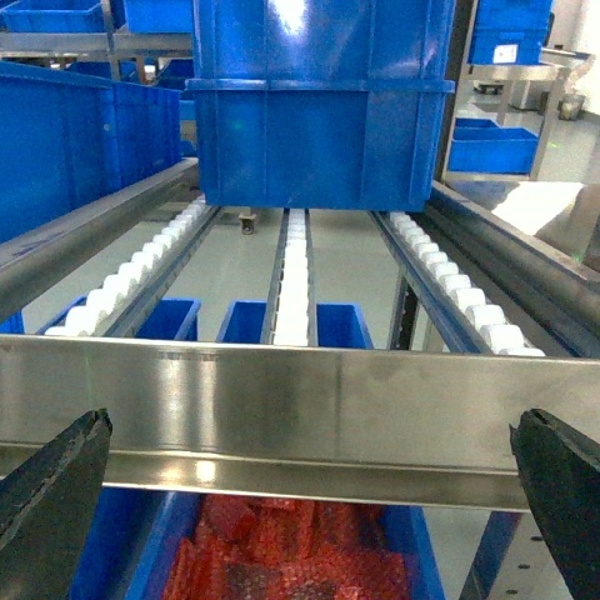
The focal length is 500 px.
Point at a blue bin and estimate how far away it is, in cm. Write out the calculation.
Location: (311, 40)
Edge pixels: (196, 40), (448, 40)
Apparent span = 448 - 196 = 252 px
True span: about 31.3 cm
Depth = focal length * true span / apparent span = 500 * 31.3 / 252 = 62.1 cm
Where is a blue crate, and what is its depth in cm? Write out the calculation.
Location: (298, 144)
Edge pixels: (199, 145), (436, 145)
Apparent span = 436 - 199 = 237 px
True span: about 31.9 cm
Depth = focal length * true span / apparent span = 500 * 31.9 / 237 = 67.3 cm
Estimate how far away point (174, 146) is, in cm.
101.7
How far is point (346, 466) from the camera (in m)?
0.274
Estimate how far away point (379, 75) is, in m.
0.632
